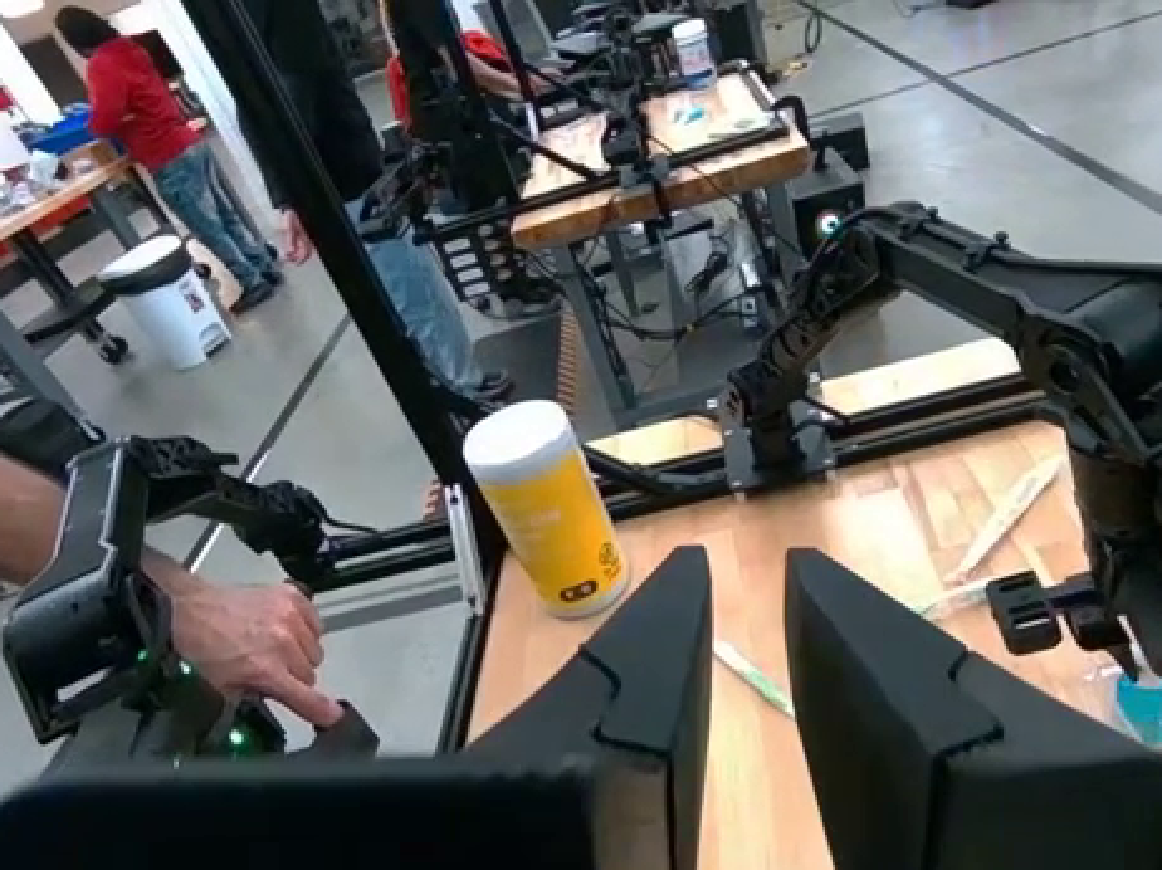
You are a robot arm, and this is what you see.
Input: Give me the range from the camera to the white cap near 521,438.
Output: 78.0 cm
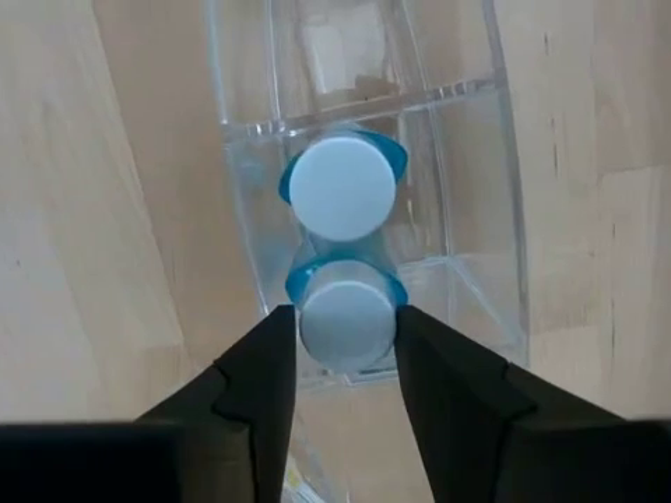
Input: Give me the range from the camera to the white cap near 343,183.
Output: 9.6 cm
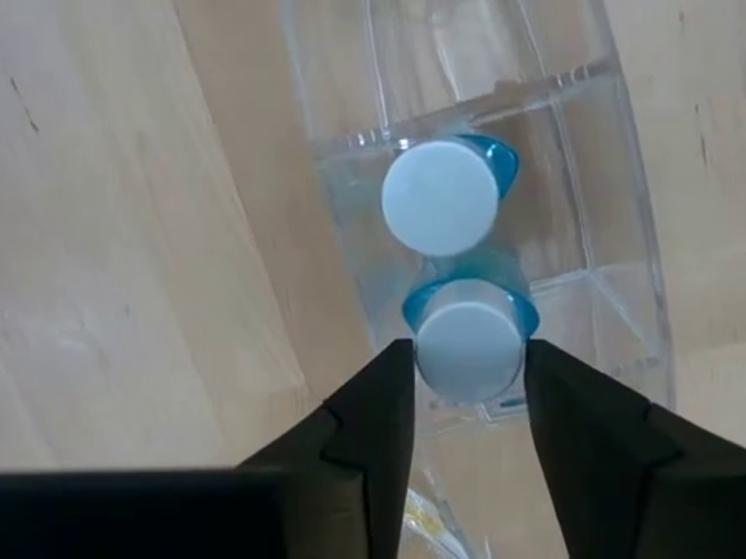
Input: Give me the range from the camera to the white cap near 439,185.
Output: 9.5 cm
